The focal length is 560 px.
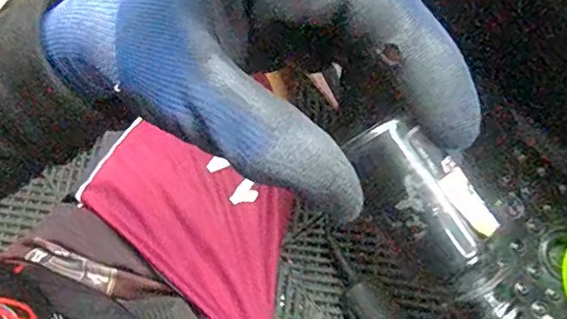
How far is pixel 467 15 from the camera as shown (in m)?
0.533

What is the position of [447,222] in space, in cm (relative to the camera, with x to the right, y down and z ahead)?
(4.2, 1.6, 15.4)

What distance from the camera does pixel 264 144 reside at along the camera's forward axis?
0.161 metres

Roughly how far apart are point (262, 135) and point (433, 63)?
0.049 metres

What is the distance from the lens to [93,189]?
49.0cm

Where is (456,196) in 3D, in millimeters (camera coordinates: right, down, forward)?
(45, 10, 156)

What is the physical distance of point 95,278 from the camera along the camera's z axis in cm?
46.1

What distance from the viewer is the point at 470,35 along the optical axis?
0.535 m

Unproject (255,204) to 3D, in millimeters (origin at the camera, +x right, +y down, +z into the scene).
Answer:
(-29, 42, 536)

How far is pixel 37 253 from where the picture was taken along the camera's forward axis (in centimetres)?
47.4

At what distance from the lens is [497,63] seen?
52.9 centimetres

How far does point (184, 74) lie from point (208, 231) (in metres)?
0.334

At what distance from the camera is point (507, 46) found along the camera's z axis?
52.4cm

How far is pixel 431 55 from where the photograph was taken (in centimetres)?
15.2

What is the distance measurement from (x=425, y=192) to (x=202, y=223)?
36.2 centimetres
